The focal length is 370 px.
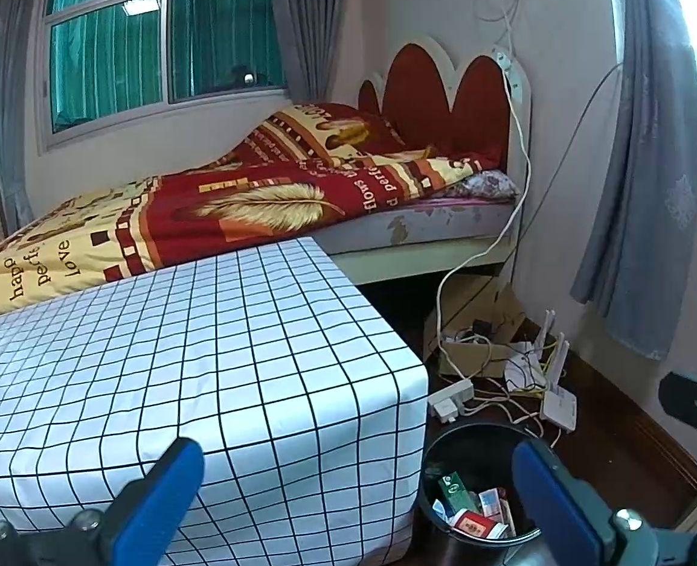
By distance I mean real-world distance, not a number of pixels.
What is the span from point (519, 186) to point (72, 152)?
2.39 metres

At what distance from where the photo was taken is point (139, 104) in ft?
6.05

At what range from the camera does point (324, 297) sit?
0.56 meters

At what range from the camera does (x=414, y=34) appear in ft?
4.91

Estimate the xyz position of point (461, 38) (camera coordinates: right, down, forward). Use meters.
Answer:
(0.442, -1.013, 1.205)

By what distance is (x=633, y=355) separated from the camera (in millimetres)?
770

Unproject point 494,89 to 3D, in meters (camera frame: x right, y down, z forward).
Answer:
(0.478, -0.666, 1.046)

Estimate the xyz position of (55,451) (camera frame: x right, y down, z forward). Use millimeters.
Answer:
(-323, 167, 273)

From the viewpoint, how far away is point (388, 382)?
1.223 ft

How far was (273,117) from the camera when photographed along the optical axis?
188.9cm

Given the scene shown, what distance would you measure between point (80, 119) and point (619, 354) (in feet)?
9.53

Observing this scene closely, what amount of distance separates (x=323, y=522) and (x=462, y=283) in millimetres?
960

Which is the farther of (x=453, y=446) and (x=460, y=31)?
(x=460, y=31)

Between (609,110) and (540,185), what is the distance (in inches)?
14.32

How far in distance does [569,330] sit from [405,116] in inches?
47.82

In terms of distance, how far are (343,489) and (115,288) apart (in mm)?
614

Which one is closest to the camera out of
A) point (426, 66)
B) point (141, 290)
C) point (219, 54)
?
point (141, 290)

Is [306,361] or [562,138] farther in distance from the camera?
[562,138]

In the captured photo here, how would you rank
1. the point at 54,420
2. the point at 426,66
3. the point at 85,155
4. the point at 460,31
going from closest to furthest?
the point at 54,420 < the point at 460,31 < the point at 426,66 < the point at 85,155

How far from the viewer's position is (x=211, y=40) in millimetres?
1860

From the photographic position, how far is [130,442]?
0.30m

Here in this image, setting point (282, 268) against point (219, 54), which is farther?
point (219, 54)

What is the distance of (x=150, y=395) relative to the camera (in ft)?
1.19
